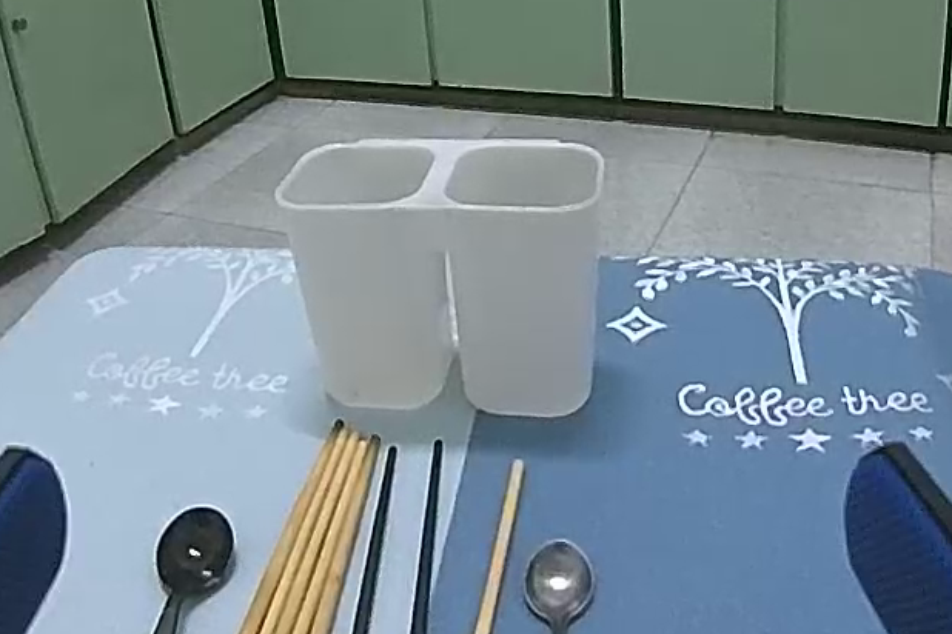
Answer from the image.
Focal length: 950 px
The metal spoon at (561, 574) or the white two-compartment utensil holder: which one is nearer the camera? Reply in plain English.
The metal spoon is closer.
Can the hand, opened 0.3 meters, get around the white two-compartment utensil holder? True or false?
True
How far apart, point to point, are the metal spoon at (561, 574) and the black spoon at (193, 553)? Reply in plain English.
Somewhere around 0.16 meters.
